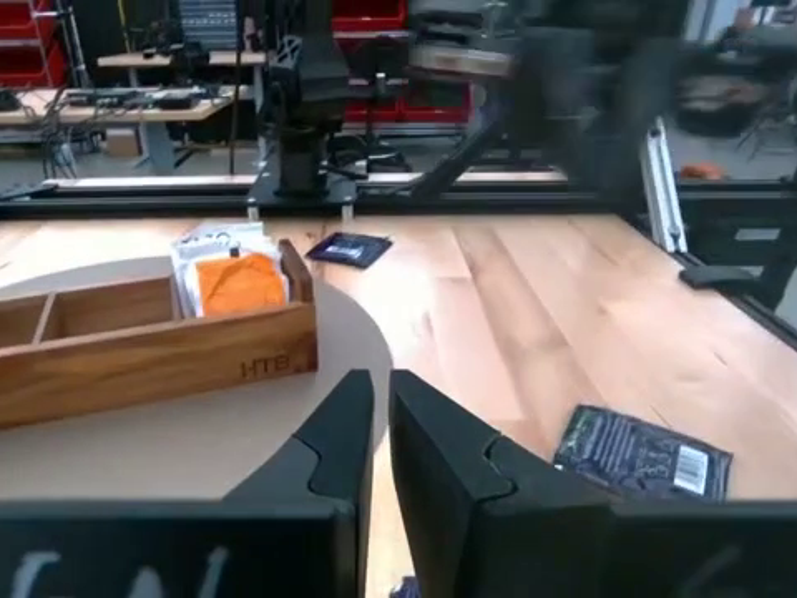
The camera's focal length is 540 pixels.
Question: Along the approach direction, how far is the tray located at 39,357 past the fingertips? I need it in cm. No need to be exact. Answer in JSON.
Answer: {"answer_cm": 17}

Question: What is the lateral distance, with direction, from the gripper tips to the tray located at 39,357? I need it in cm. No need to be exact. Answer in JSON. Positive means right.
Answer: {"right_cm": -17}

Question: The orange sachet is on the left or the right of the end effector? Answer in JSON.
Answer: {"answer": "left"}

